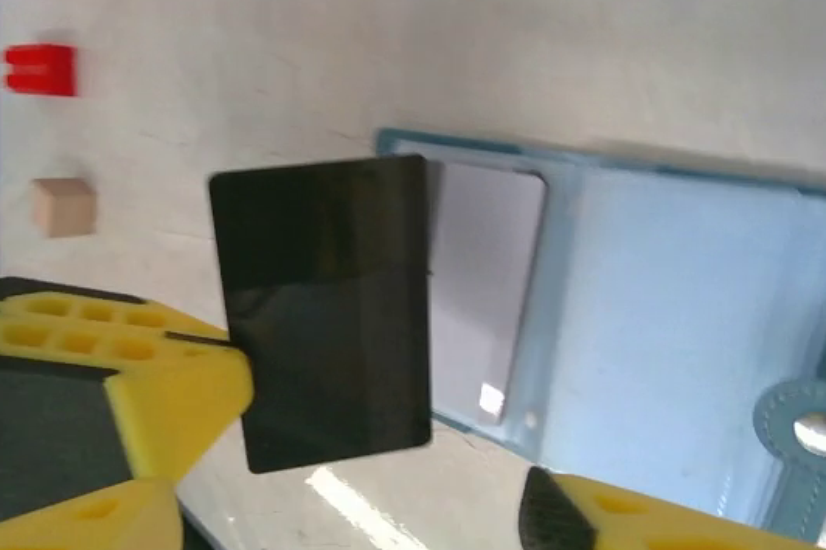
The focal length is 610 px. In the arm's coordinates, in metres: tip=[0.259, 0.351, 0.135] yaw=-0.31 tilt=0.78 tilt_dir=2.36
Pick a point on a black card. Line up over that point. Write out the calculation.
Black card: pixel (322, 243)
Where the gripper would land: (612, 353)
Error right in the picture ≈ -0.045 m
Error up in the picture ≈ 0.036 m
Picture right, in the arm's axes = (cos(yaw), sin(yaw)) = (cos(-0.31), sin(-0.31)) = (0.952, -0.305)
Picture up, in the arm's axes = (-sin(yaw), cos(yaw)) = (0.305, 0.952)
Move = error right × picture right + error up × picture up = -0.045 × (0.952, -0.305) + 0.036 × (0.305, 0.952) = (-0.032, 0.048) m
New position = tip + move = (0.259, 0.351) + (-0.032, 0.048) = (0.227, 0.399) m
Length of the move = √((-0.032)² + 0.048²) = 0.058 m
Already lined up (within 0.02 m)? 0.058 ≥ 0.02, so no
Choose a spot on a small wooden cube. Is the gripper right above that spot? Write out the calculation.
Small wooden cube: pixel (62, 201)
Where the gripper would land: (612, 353)
Error right in the picture ≈ -0.338 m
Error up in the picture ≈ 0.047 m
Picture right, in the arm's axes = (cos(yaw), sin(yaw)) = (cos(-0.31), sin(-0.31)) = (0.952, -0.305)
Picture up, in the arm's axes = (-sin(yaw), cos(yaw)) = (0.305, 0.952)
Move = error right × picture right + error up × picture up = -0.338 × (0.952, -0.305) + 0.047 × (0.305, 0.952) = (-0.307, 0.148) m
New position = tip + move = (0.259, 0.351) + (-0.307, 0.148) = (-0.048, 0.499) m
Length of the move = √((-0.307)² + 0.148²) = 0.341 m
Lined up (within 0.02 m)? 0.341 ≥ 0.02, so no
